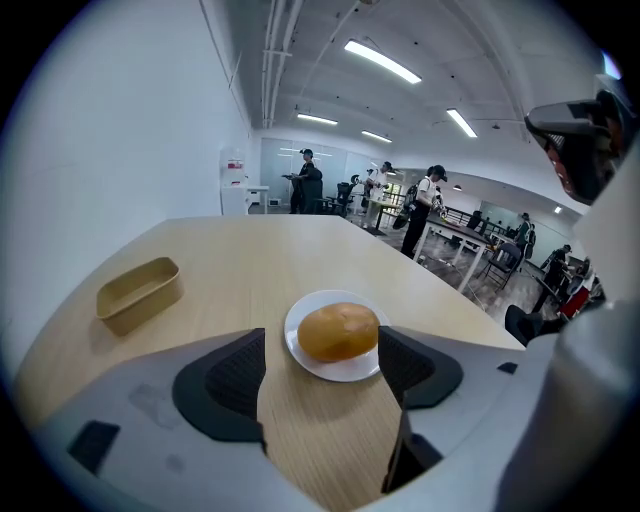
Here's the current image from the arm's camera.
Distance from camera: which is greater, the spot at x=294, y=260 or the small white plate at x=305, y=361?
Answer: spot at x=294, y=260
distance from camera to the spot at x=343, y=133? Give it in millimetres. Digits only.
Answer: 4233
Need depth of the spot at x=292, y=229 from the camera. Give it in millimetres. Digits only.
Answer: 586
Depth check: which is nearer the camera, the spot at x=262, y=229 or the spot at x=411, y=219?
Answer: spot at x=262, y=229
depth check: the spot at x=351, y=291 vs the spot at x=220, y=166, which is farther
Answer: spot at x=220, y=166
